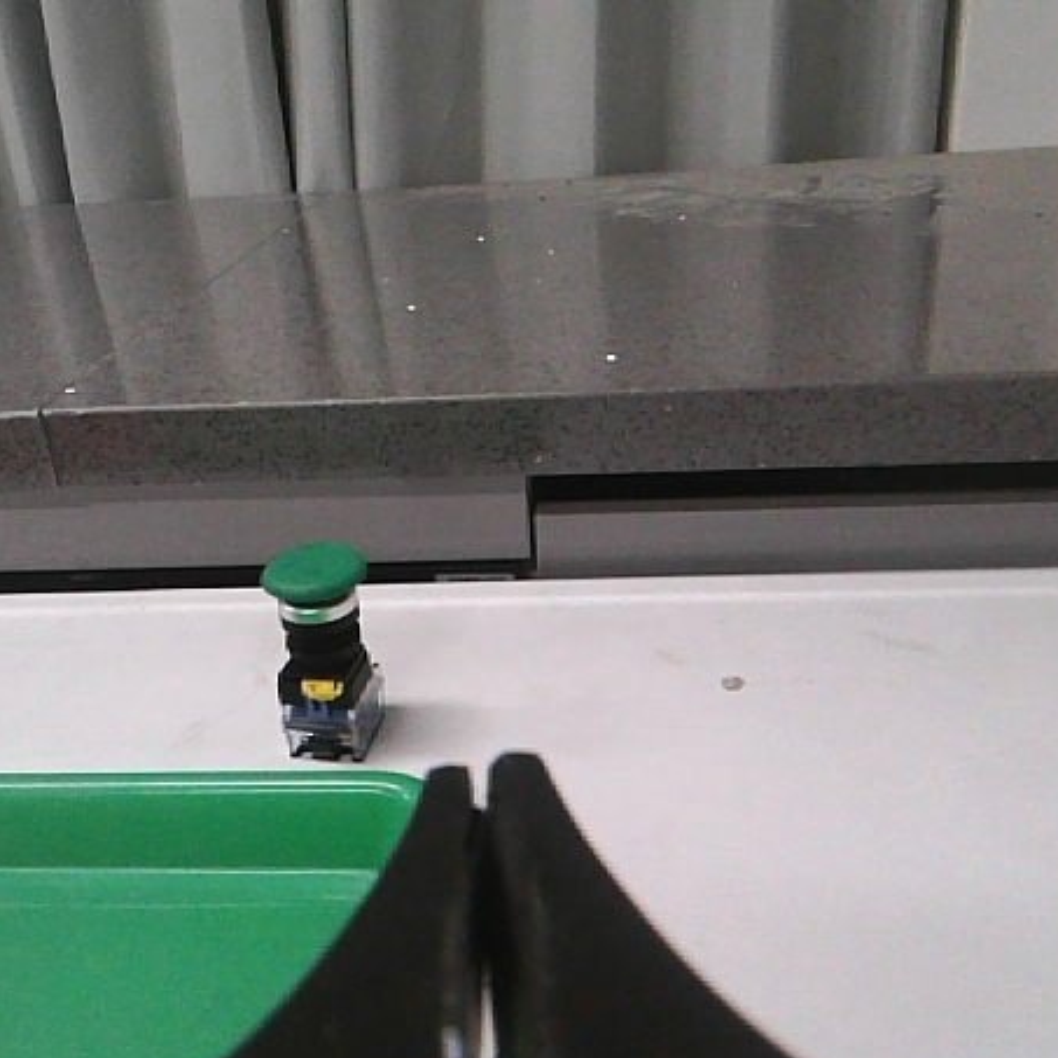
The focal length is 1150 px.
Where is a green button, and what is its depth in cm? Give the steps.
Position in the image: (307, 573)
Opposite edges: (262, 574), (365, 574)
Apparent size = 365 - 262 = 103 px
Real size ≈ 3.8 cm
Depth = focal length × real size / apparent size = 1150 × 3.8 / 103 = 42.4 cm
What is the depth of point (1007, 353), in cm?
51.4
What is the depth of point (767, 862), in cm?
37.6
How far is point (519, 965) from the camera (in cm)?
7.8
